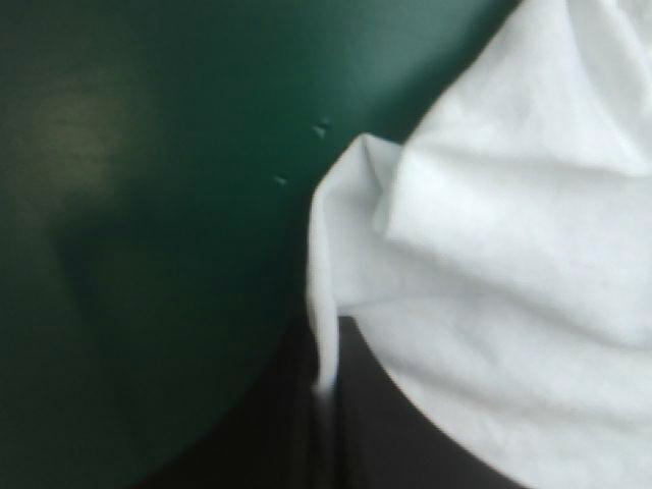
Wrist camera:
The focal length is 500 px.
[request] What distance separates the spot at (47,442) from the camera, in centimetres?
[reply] 12.5 cm.
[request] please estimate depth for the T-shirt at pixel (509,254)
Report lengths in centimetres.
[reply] 10.8 cm.
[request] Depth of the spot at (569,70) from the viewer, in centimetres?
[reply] 9.9 cm.
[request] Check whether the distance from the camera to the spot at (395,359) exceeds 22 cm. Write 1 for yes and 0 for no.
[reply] 0
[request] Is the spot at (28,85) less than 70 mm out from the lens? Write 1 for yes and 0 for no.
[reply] 0
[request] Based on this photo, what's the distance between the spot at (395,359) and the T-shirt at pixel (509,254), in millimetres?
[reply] 35 mm.
